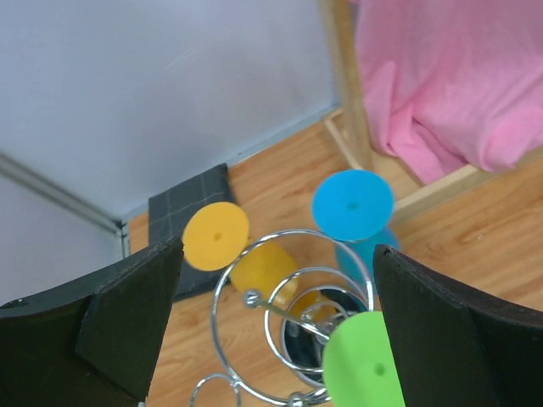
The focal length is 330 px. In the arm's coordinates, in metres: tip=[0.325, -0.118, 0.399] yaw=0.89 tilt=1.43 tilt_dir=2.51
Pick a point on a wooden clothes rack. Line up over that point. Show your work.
Wooden clothes rack: pixel (353, 140)
Going straight down, the gripper lands at: (370, 357)
Error right in the image ≈ 0.021 m (measured in the arm's xy plane; from this camera angle, the point appears left of the landing spot)
Error up in the image ≈ 0.291 m
Image right, in the arm's axes = (cos(yaw), sin(yaw)) = (cos(0.89), sin(0.89)) = (0.629, 0.777)
Image up, in the arm's axes = (-sin(yaw), cos(yaw)) = (-0.777, 0.629)
Move = error right × image right + error up × image up = 0.021 × (0.629, 0.777) + 0.291 × (-0.777, 0.629) = (-0.213, 0.199) m
New position = tip + move = (0.325, -0.118) + (-0.213, 0.199) = (0.112, 0.081) m
Length of the move = √((-0.213)² + 0.199²) = 0.291 m
Lined up already (within 0.02 m)? 0.291 ≥ 0.02, so no
